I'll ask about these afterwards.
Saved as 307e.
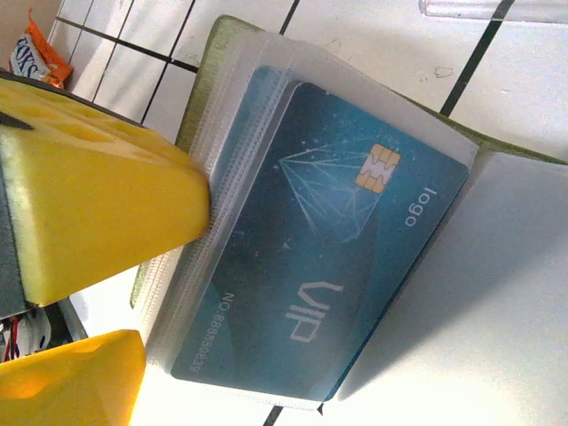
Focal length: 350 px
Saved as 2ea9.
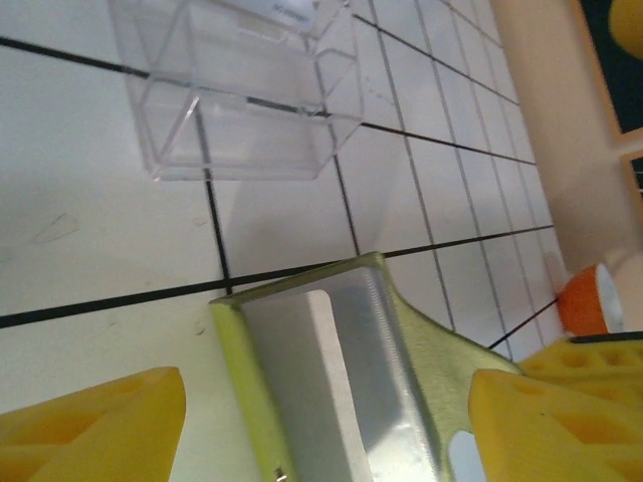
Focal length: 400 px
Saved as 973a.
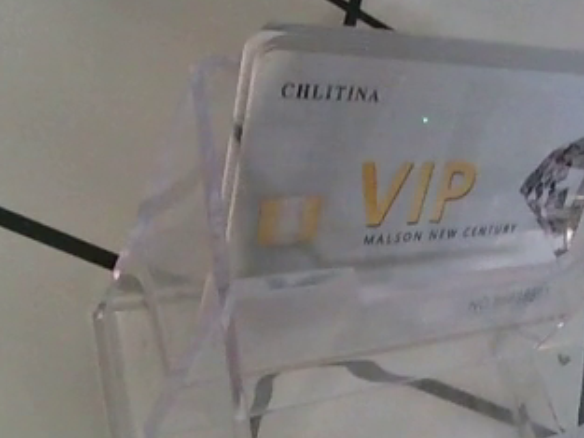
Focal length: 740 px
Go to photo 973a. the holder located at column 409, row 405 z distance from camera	18.1cm
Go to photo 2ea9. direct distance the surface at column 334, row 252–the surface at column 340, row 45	16.6cm
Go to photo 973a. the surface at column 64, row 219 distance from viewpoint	15.7cm
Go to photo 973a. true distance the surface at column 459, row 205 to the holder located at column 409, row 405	6.5cm
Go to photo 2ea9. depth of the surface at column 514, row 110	60.7cm
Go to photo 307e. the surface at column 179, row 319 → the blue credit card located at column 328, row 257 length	4.1cm
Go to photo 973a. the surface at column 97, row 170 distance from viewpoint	16.4cm
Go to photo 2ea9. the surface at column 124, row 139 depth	16.5cm
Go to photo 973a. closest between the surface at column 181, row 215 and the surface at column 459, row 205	The surface at column 459, row 205
